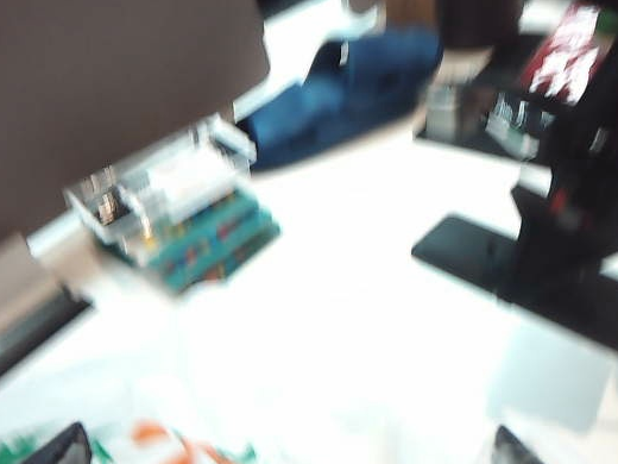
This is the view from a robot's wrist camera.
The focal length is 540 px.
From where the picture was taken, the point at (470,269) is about 31.8 cm away.
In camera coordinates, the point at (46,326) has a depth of 54.3 cm.
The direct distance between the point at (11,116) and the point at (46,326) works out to 21.0 cm.
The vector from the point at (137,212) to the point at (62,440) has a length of 46.4 cm.
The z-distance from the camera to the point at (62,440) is 9.0 cm.
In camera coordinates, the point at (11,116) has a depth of 55.1 cm.
